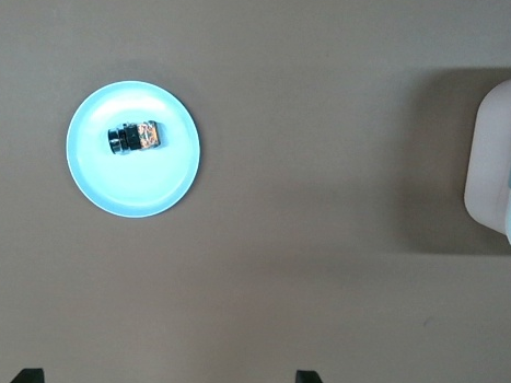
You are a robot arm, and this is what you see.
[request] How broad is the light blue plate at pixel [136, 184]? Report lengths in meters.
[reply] About 0.186 meters
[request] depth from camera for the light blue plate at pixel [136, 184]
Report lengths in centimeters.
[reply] About 61.1 centimeters
